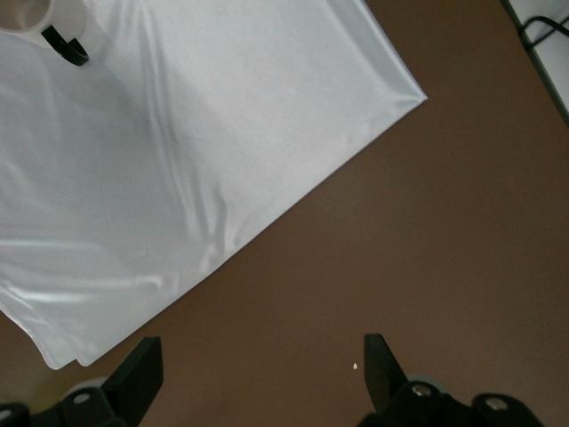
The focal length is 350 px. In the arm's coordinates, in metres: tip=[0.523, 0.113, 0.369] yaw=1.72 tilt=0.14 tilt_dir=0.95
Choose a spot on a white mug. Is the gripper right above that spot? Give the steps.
White mug: pixel (46, 22)
Spot straight below the gripper: (253, 204)
Error right in the image ~ -0.213 m
Error up in the image ~ 0.219 m
Image right, in the arm's axes = (cos(yaw), sin(yaw)) = (cos(1.72), sin(1.72)) = (-0.149, 0.989)
Image up, in the arm's axes = (-sin(yaw), cos(yaw)) = (-0.989, -0.149)
Move = error right * image right + error up * image up = -0.213 * (-0.149, 0.989) + 0.219 * (-0.989, -0.149) = (-0.185, -0.243) m
Goal = tip + move = (0.523, 0.113) + (-0.185, -0.243) = (0.338, -0.130) m
Length of the move = sqrt((-0.185)**2 + (-0.243)**2) = 0.305 m
Lined up (within 0.02 m)? 0.305 >= 0.02, so no
